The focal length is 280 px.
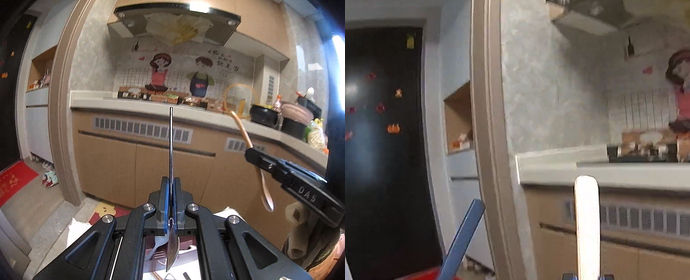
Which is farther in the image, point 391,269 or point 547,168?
point 391,269

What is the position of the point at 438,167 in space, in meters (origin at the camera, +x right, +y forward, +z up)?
(-0.676, 2.269, -0.199)

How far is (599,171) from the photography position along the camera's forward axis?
0.734 meters

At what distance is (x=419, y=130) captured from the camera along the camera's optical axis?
7.589 feet

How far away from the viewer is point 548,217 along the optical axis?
38.19 inches

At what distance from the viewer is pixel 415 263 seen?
213.8 centimetres

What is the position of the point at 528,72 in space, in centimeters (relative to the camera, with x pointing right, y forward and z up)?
(3.5, 114.4, 28.5)

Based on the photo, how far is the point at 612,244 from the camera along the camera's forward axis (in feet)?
2.399

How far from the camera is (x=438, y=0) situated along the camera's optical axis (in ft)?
7.551

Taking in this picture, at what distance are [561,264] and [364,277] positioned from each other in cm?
190.5

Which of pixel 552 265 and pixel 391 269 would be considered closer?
pixel 552 265

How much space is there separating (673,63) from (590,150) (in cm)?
58.5

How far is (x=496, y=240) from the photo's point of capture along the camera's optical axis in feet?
3.472

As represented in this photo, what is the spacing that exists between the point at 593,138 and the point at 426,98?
1547 millimetres

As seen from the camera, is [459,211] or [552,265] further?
[459,211]

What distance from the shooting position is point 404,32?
230.8 centimetres

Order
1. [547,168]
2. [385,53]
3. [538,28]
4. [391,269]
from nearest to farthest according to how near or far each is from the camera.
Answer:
1. [547,168]
2. [538,28]
3. [391,269]
4. [385,53]

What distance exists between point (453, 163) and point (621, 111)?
1.343m

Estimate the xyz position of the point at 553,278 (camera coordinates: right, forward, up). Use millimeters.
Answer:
(125, 977, -539)

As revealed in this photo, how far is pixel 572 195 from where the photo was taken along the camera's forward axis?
86.3 cm

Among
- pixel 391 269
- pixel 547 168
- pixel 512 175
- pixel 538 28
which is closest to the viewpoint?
pixel 547 168

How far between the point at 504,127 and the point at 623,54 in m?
0.758

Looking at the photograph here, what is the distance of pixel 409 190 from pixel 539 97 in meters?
1.563
